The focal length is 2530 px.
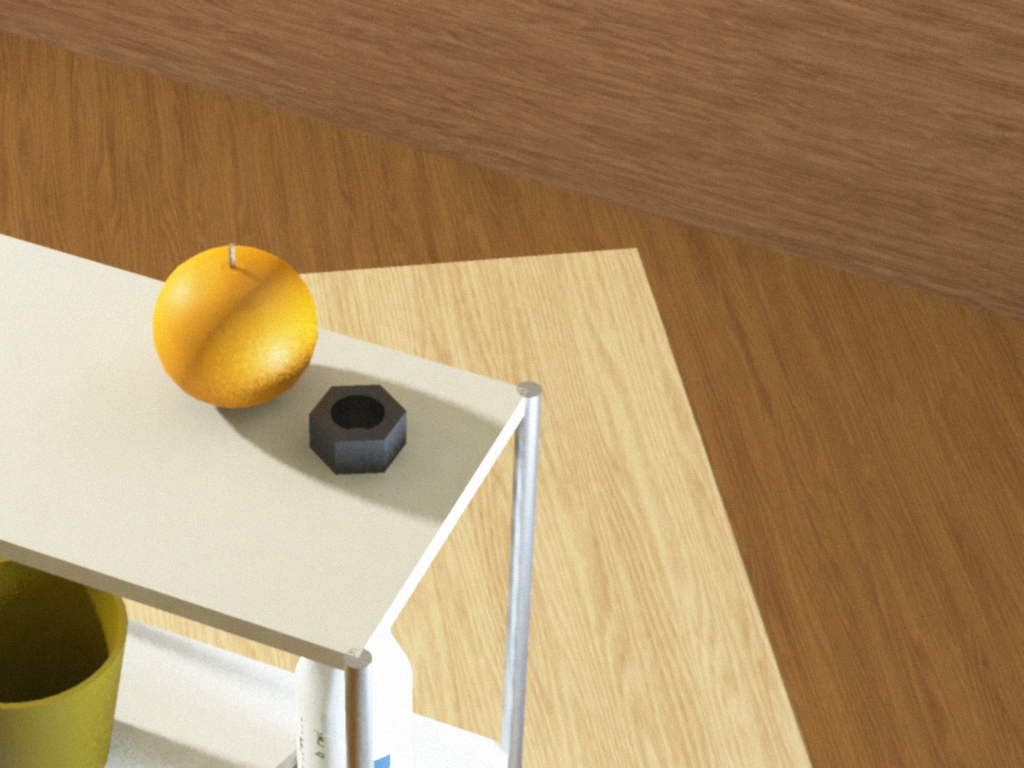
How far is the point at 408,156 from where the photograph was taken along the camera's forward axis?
359.5cm

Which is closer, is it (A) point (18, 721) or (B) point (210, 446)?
(B) point (210, 446)

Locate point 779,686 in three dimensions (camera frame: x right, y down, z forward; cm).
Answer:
(18.6, 21.0, 175.2)

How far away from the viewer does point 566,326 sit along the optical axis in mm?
2044

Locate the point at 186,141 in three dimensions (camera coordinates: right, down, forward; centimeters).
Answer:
(-46.5, -34.6, 360.6)

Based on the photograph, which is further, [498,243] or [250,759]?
[498,243]

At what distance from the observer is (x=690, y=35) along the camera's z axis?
129.90 inches

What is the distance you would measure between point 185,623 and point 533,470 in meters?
0.809

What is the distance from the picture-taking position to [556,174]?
353.2 centimetres

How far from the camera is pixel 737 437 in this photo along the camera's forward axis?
316.1 cm

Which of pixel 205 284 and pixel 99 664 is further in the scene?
pixel 99 664

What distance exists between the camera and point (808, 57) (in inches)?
127.75

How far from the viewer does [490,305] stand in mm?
2062

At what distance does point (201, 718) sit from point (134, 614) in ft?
2.155

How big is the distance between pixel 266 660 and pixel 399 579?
2.823 feet

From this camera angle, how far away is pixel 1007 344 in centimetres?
331.8

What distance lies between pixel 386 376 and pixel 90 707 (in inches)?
7.81
